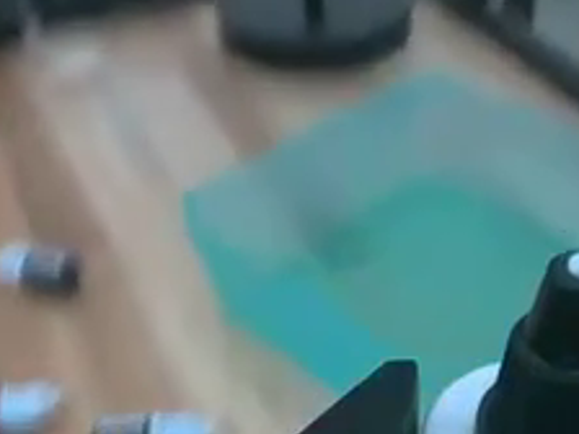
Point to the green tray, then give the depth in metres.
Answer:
[443, 202], 0.498 metres

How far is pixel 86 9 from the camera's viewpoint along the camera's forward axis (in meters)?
0.723

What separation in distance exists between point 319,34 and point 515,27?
6.06 inches

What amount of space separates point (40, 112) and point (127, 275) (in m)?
0.193

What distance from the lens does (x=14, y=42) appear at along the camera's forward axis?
0.703 m

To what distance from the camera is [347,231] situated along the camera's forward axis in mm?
484

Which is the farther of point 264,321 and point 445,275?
point 445,275

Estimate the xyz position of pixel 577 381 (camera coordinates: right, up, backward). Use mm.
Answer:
(28, -16, -78)

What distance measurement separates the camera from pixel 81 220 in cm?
51.7

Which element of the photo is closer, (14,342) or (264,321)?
(264,321)

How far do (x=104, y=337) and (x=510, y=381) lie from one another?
37.6cm

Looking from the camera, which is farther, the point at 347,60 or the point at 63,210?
the point at 347,60

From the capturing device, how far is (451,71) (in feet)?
2.045

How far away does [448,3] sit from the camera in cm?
69.8

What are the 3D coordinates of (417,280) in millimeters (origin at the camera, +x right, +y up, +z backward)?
(70, -34, -447)

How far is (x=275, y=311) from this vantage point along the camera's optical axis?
0.388m

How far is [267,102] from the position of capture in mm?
605
